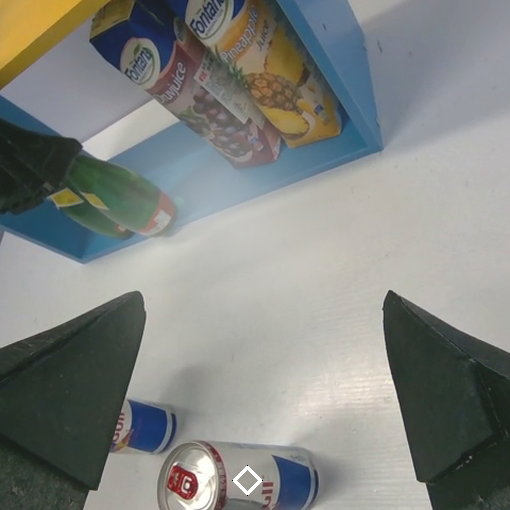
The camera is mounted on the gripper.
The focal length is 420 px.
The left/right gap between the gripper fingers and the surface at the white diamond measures 1.3 centimetres to the left.
